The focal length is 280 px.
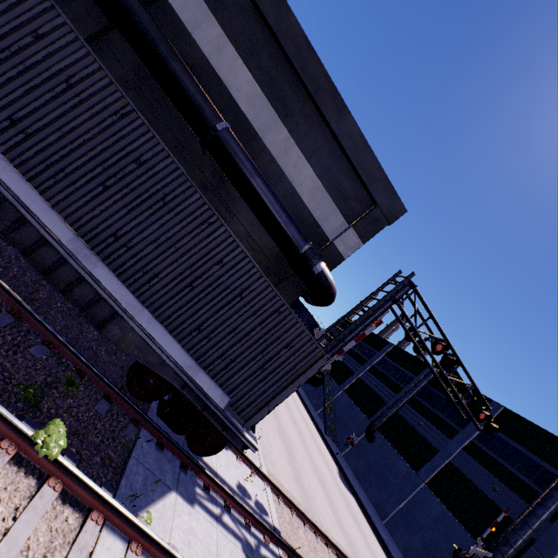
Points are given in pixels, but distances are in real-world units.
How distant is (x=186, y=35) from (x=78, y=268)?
9132 mm

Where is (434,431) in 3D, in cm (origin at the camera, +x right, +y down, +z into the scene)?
(1543, 1508, 2766)

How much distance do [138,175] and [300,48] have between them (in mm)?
8603

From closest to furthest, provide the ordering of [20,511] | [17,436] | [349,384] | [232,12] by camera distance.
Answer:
[20,511]
[17,436]
[232,12]
[349,384]

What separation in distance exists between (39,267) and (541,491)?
3130 centimetres

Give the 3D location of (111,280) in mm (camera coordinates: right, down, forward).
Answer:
(-3309, 26, 5500)

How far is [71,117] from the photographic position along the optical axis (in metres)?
5.13

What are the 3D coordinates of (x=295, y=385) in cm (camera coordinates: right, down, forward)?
(39, 258, 675)

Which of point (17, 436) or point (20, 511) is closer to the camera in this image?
point (20, 511)

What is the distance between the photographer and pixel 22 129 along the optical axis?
498cm

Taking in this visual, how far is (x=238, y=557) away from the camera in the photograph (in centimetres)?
580

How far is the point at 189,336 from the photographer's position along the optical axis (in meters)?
6.08

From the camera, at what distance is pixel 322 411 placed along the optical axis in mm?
39281

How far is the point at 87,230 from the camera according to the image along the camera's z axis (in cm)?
541

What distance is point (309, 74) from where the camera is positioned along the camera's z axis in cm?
1030

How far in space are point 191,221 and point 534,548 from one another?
2848 cm

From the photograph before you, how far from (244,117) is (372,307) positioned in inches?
336

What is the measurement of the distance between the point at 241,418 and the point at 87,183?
5942 millimetres

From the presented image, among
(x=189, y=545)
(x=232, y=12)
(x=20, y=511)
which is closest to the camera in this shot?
(x=20, y=511)

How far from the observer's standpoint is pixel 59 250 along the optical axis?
5.14m

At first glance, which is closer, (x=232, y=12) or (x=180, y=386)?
(x=180, y=386)

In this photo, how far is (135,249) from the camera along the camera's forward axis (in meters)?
5.65

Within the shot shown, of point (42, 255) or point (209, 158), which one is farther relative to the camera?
point (209, 158)
